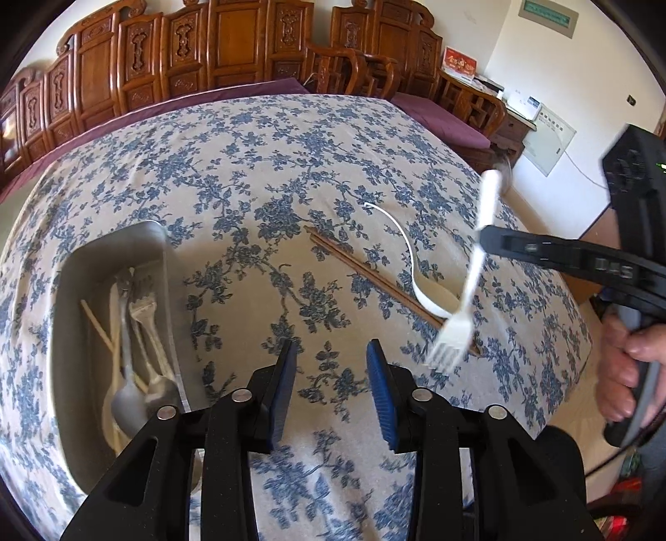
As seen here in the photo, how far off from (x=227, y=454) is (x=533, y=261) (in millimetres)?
176

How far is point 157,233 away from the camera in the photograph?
0.585ft

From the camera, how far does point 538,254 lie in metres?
0.116

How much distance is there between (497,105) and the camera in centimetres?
82.2

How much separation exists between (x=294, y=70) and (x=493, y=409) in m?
1.349

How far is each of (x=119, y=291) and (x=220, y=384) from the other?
134 millimetres

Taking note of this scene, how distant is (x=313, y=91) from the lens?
0.846 m

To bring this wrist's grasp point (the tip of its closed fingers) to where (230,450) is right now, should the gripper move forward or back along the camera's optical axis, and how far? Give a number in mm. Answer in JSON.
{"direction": "back", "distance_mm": 77}

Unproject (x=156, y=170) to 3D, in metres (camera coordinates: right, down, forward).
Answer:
(-0.262, -0.168, 0.288)

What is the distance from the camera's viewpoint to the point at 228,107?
433 millimetres

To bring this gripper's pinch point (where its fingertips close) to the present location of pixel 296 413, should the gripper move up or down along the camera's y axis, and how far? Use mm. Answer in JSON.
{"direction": "down", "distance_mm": 60}

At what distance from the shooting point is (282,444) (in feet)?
0.505

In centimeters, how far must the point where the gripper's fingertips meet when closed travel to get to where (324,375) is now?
6.8

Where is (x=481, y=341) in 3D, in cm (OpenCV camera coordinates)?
(15.2, 6.0, 22.5)

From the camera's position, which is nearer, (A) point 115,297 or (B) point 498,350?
(A) point 115,297

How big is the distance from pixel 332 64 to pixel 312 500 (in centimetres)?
108.2

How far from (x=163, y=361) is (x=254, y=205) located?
189 millimetres

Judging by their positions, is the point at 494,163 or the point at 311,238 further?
the point at 494,163

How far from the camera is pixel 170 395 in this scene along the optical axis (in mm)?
138

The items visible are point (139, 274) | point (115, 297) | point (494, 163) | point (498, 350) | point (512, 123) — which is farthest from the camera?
point (494, 163)

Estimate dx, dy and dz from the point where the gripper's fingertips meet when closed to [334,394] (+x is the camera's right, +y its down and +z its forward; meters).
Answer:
(0.002, 0.049, 0.050)

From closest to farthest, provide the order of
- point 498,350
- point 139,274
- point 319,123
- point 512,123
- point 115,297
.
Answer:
point 115,297 < point 139,274 < point 498,350 < point 319,123 < point 512,123

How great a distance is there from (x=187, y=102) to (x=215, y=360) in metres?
1.045

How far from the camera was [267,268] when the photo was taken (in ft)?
0.758

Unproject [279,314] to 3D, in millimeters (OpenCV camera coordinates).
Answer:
(-44, 26, 208)

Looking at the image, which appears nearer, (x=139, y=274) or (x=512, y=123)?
(x=139, y=274)

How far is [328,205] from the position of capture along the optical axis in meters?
0.290
